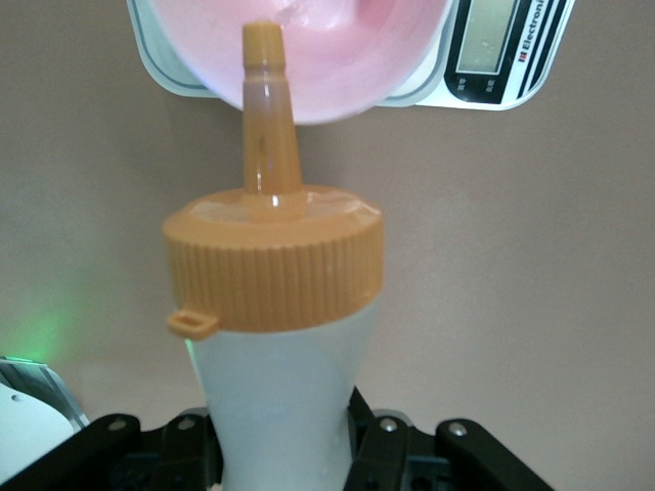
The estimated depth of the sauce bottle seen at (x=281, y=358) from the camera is 8.7 centimetres.
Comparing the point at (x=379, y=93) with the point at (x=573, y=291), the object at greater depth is the point at (x=573, y=291).
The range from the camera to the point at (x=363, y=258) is 27.0 centimetres.
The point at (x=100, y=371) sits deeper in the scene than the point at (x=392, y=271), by 13.1 centimetres.
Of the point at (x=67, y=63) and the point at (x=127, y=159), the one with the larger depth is the point at (x=127, y=159).
